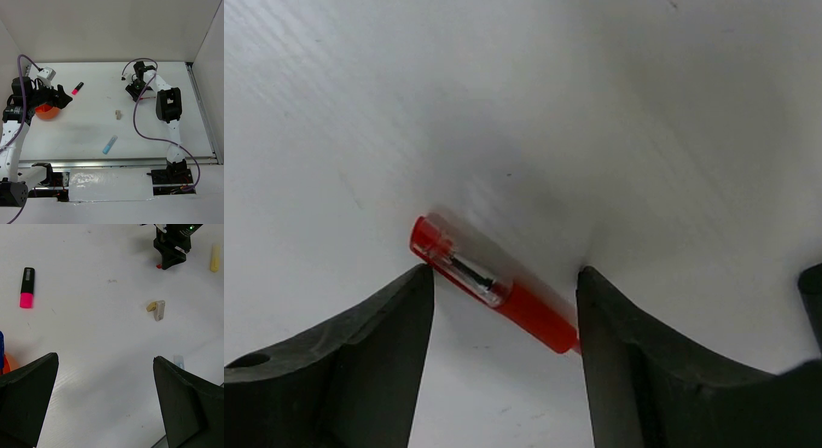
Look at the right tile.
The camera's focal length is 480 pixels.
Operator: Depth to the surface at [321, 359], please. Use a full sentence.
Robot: The distance between the camera and the surface at [321, 359] comes out to 0.074 m.
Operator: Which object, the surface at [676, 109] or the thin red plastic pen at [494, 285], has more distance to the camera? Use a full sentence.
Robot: Of the surface at [676, 109] and the thin red plastic pen at [494, 285], the one with the larger depth is the thin red plastic pen at [494, 285].
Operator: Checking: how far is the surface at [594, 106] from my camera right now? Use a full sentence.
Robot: The surface at [594, 106] appears at a camera distance of 0.116 m.
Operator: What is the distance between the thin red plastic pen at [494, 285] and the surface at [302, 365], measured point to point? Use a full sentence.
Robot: The real-world distance between the thin red plastic pen at [494, 285] and the surface at [302, 365] is approximately 0.082 m.
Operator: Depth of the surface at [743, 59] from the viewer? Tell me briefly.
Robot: The scene depth at the surface at [743, 59] is 0.108 m.
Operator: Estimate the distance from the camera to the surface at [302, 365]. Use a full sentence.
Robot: In camera coordinates, the surface at [302, 365] has a depth of 0.071 m.
